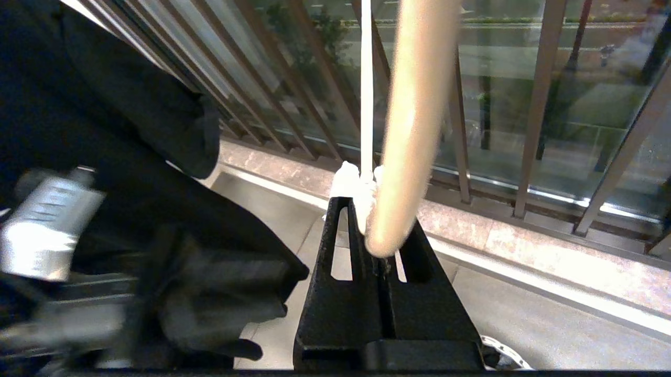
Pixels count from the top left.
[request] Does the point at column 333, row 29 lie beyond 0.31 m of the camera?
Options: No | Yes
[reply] Yes
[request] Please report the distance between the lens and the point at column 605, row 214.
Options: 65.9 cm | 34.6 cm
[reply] 65.9 cm
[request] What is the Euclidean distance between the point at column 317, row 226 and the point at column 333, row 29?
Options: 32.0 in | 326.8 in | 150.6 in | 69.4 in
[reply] 32.0 in
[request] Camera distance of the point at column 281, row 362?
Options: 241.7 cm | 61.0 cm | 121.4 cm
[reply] 121.4 cm
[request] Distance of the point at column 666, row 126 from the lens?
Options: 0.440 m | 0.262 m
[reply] 0.440 m
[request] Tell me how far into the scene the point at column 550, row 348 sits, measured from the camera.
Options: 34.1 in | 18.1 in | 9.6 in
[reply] 34.1 in
